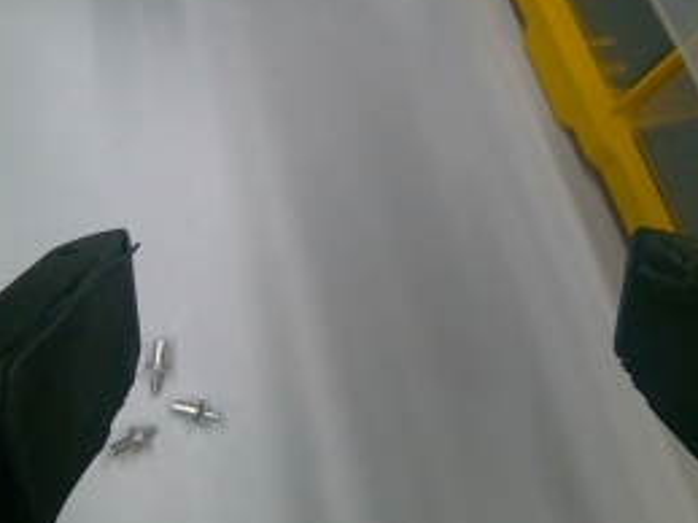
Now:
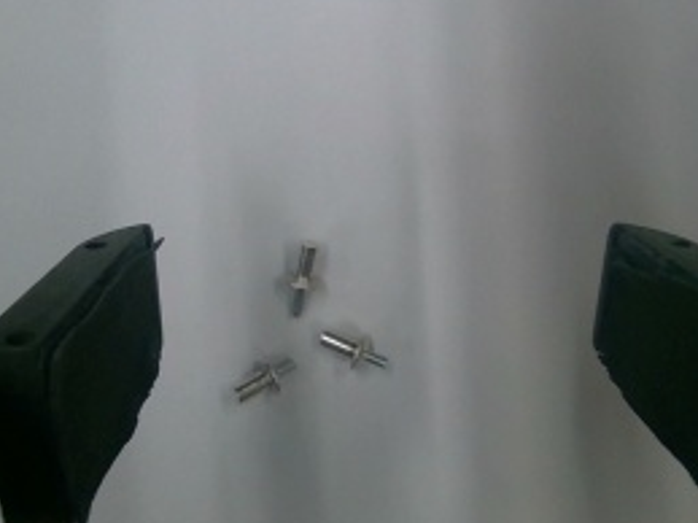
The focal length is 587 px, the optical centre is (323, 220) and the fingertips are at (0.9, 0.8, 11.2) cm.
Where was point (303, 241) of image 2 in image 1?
[159, 338]
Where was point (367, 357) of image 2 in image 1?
[206, 414]
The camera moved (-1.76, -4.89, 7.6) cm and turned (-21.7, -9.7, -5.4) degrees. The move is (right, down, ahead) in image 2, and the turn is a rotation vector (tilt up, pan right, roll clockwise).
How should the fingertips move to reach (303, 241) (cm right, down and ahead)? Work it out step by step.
Same point in image 1: (159, 338)
Lens distortion: small
With the camera's turn undone = (159, 338) rotated by (21.7, 9.7, 5.4) degrees = (264, 102)
Disparity in y = 102 - 241 = -139 px
Pixels from centre = 102 - 220 = -118 px
Depth = (focal length * move down - pixels from centre * move ahead) / disparity = (587 * (-4.89) - (-118) * 7.6) / (-139) = (-2870.43 - (-896.8)) / (-139) = -1973.63 / (-139) = 14.2 cm
Right of the camera = (x - centre x) * depth / focal length = (303 - 323) * 14.2 / 587 = -0.5 cm
Down from the camera = (y - centre y) * depth / focal length = (241 - 220) * 14.2 / 587 = 0.5 cm
From the fingertips = (right, down, depth) - fingertips = (-0.5, 0.5, 14.2) - (0.9, 0.8, 11.2) = (-1.4, -0.3, 3.0) cm
Between the fingers? no
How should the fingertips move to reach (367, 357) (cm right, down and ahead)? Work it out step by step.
Same point in image 1: (206, 414)
Lens distortion: small
With the camera's turn undone = (206, 414) rotated by (21.7, 9.7, 5.4) degrees = (305, 177)
Disparity in y = 177 - 357 = -180 px
Pixels from centre = 177 - 220 = -43 px
Depth = (focal length * move down - pixels from centre * move ahead) / disparity = (587 * (-4.89) - (-43) * 7.6) / (-180) = (-2870.43 - (-326.8)) / (-180) = -2543.63 / (-180) = 14.1 cm
Right of the camera = (x - centre x) * depth / focal length = (367 - 323) * 14.1 / 587 = 1.1 cm
Down from the camera = (y - centre y) * depth / focal length = (357 - 220) * 14.1 / 587 = 3.3 cm
From the fingertips = (right, down, depth) - fingertips = (1.1, 3.3, 14.1) - (0.9, 0.8, 11.2) = (0.2, 2.5, 2.9) cm
Between the fingers? no
